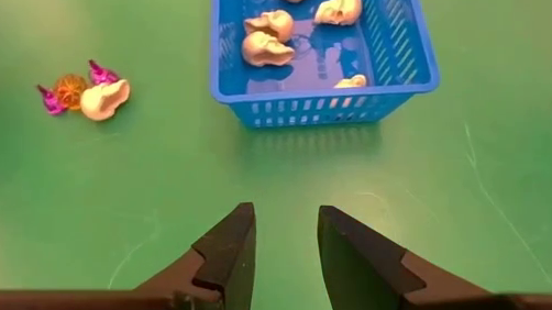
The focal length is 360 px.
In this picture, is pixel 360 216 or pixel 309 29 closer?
pixel 360 216

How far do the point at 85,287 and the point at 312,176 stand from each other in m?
0.148

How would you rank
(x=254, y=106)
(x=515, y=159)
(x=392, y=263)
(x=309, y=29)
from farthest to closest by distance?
1. (x=309, y=29)
2. (x=515, y=159)
3. (x=254, y=106)
4. (x=392, y=263)

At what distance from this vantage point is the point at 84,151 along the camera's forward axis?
23.0cm

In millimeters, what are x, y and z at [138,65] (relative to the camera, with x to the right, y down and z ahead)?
(-103, -67, 259)

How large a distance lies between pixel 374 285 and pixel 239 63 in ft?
0.642

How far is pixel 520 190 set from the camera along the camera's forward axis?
0.217m

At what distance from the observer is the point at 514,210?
21.1 centimetres

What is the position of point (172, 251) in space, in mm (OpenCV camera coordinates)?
(-61, 56, 203)

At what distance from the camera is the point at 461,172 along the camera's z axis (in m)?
0.222

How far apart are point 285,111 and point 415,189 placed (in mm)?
91

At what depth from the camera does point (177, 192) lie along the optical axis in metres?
0.218

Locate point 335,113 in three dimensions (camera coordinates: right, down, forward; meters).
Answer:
(0.035, -0.024, 0.214)

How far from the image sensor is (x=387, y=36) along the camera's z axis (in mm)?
228

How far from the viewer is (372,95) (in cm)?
18.2

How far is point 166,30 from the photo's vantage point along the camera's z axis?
27.2cm

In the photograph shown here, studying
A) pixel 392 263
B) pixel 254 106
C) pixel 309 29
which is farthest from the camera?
pixel 309 29

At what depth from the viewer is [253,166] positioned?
0.226 m

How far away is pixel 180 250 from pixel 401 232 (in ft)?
0.419

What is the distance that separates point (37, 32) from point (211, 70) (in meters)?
0.189

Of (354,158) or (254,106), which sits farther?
(354,158)

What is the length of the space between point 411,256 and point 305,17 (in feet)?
0.760
